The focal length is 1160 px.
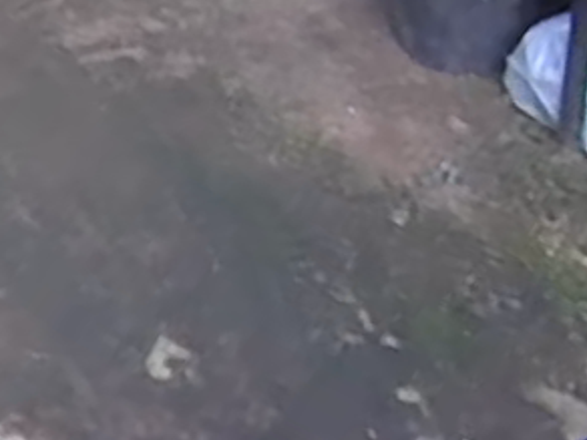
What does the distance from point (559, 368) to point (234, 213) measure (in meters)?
0.47

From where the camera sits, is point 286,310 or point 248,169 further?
point 248,169

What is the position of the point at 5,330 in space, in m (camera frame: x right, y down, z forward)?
(-0.320, 0.122, 1.336)

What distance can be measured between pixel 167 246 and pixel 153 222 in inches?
2.47

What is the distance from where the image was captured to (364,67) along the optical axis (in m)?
1.82

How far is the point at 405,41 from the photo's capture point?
1.85m

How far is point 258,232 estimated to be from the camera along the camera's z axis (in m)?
1.45

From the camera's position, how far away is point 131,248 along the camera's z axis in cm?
144.7

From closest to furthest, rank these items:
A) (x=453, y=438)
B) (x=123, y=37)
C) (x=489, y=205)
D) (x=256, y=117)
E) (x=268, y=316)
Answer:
(x=453, y=438)
(x=268, y=316)
(x=489, y=205)
(x=256, y=117)
(x=123, y=37)

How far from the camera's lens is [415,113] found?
1699 mm

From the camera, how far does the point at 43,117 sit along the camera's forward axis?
5.709 feet

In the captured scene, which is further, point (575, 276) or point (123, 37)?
point (123, 37)

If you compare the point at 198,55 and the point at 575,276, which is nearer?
the point at 575,276

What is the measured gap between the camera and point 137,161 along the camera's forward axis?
160.3 cm

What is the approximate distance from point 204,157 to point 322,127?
0.18m

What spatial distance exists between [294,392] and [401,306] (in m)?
0.17

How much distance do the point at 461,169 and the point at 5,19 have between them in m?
0.87

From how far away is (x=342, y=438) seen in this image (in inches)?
46.63

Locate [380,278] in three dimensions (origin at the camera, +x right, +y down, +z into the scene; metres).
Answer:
(0.104, 0.070, 1.384)

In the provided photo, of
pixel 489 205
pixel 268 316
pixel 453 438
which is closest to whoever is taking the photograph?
pixel 453 438

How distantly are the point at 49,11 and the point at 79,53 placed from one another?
16.1 cm

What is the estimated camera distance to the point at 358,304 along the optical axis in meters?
1.34

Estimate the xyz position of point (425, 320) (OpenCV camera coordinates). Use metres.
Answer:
(0.150, 0.115, 1.324)
